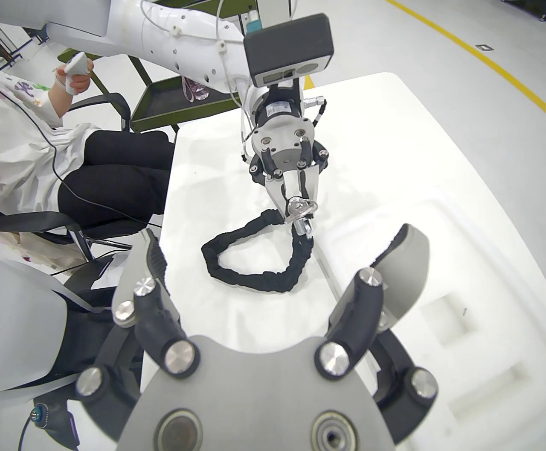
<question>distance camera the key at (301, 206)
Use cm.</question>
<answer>Approximately 18.6 cm</answer>
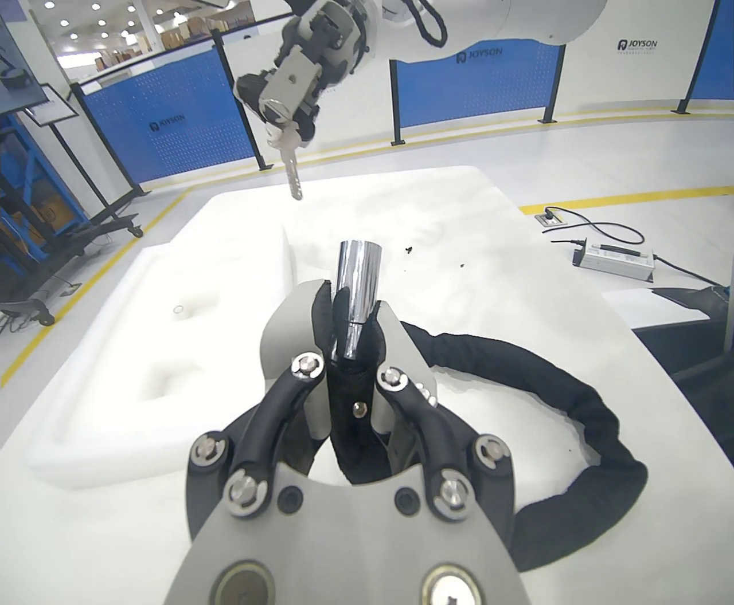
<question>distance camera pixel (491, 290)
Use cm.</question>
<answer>Approximately 30.1 cm</answer>
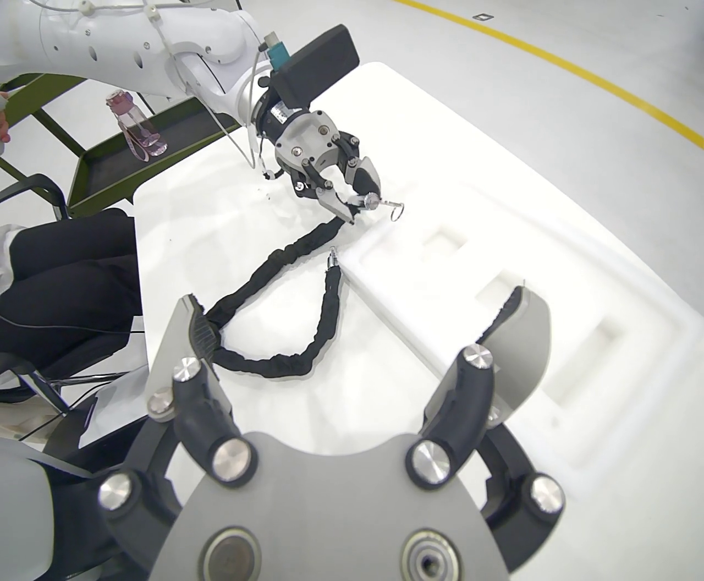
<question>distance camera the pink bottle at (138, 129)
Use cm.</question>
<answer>Approximately 88.7 cm</answer>
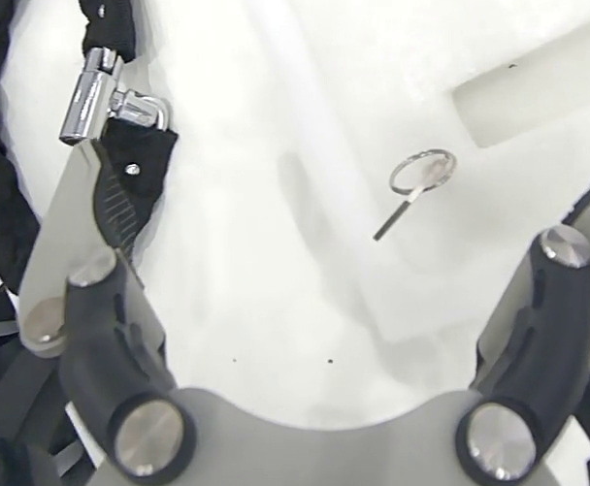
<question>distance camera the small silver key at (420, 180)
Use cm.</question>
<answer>Approximately 19.1 cm</answer>
